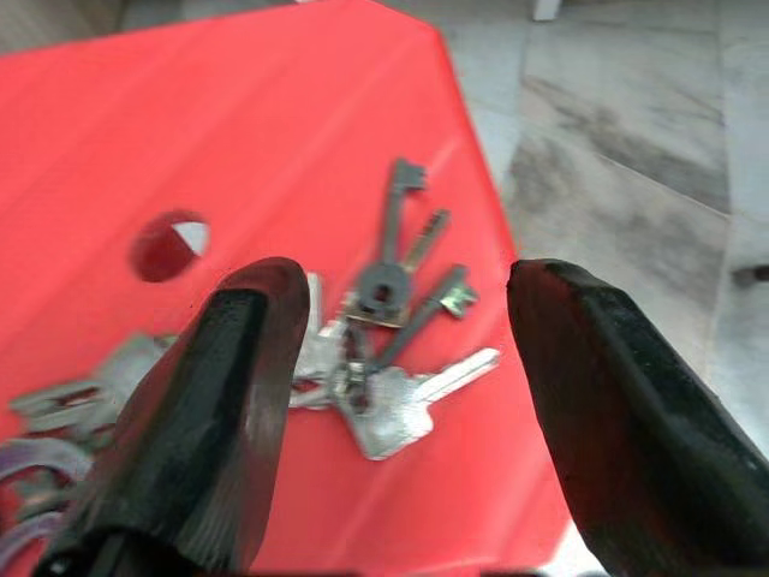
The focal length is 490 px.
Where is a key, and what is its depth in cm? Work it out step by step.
Location: (393, 421)
Edge pixels: (352, 431), (497, 350)
Apparent size = √((497 − 352)² + (431 − 350)²) = 166 px
Physical size ≈ 5.1 cm
Distance = focal length × physical size ÷ apparent size = 490 × 5.1 ÷ 166 = 15.1 cm
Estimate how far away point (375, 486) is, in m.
0.139
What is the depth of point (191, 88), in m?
0.215
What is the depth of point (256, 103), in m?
0.208
